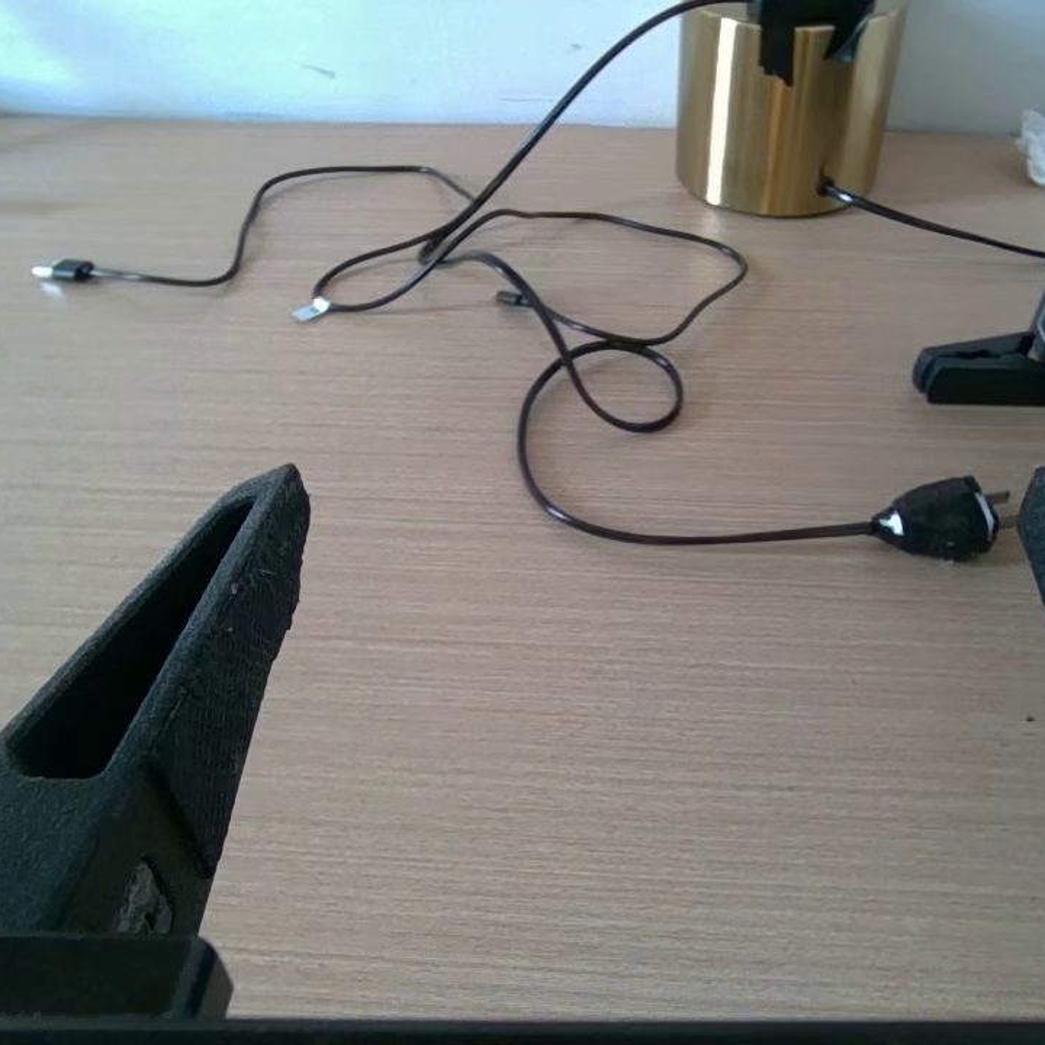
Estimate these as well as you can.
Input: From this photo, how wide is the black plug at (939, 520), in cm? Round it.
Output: 4cm.
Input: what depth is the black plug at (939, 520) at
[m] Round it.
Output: 0.34m.
